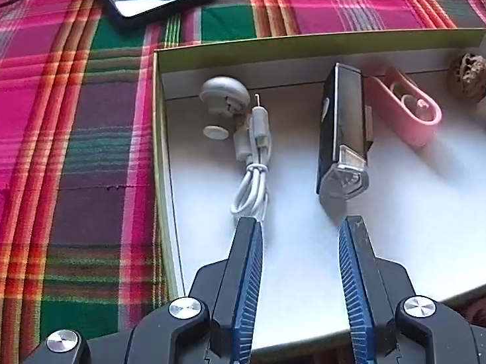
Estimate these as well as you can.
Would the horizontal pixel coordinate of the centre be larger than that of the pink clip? no
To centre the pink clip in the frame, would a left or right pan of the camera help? right
